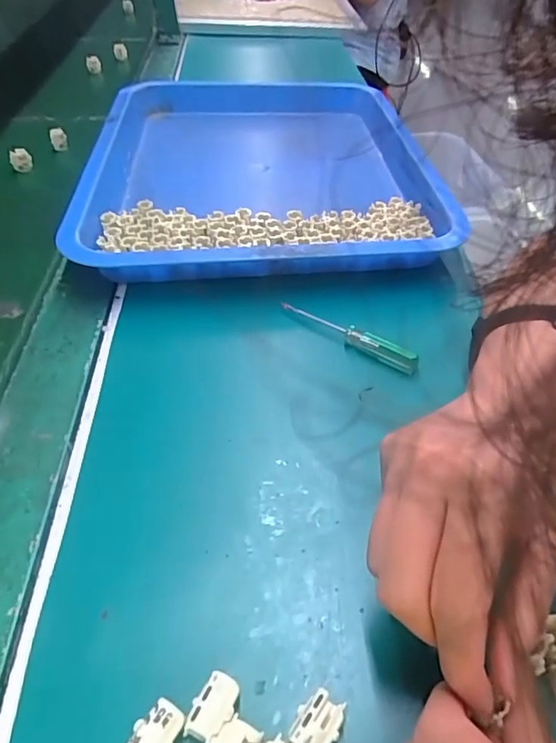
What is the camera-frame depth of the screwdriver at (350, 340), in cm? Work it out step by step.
Opposite edges: (281, 302), (417, 369)
True size across the view ≈ 11.3 cm
Size in the image = √((417 − 281)² + (369 − 302)²) = 152 px
Focal length ≈ 530 px
Distance from the camera = focal length × true size / size in the image = 530 × 11.3 / 152 = 39.4 cm
